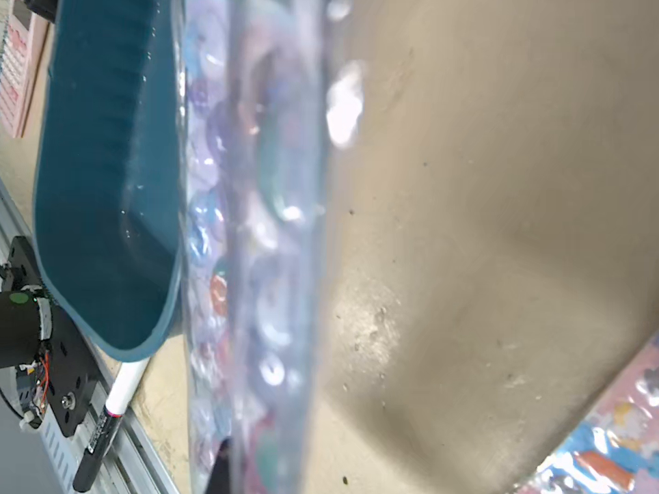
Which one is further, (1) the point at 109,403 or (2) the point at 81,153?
(1) the point at 109,403

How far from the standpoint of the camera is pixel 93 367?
0.351 m

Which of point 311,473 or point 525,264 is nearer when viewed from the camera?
point 525,264

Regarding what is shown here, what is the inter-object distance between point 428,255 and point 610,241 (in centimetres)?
5.9

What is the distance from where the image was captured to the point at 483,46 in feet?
0.598

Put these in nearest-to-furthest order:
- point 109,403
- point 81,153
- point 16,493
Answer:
point 81,153, point 109,403, point 16,493

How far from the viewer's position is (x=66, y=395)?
355 mm

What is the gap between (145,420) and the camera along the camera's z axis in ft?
1.020

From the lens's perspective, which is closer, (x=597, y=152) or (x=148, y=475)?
(x=597, y=152)

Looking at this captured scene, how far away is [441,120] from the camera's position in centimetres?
19.2

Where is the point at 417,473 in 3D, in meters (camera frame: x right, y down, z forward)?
(0.033, 0.084, 0.203)

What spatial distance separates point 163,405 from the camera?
0.982ft

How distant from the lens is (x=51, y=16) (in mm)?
285

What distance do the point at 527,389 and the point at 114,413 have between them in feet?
0.857

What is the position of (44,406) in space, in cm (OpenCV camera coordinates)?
(-25.9, 13.5, 39.2)

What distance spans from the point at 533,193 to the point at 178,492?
0.852 ft

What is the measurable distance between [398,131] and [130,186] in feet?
0.673

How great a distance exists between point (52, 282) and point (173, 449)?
12.5 centimetres

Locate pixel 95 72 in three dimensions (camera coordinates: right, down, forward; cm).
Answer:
(-15.5, -10.8, 27.6)

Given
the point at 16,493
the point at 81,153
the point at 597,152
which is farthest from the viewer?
the point at 16,493

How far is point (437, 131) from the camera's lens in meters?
0.193

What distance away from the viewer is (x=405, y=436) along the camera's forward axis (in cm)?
20.6

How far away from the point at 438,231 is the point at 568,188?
0.149 ft
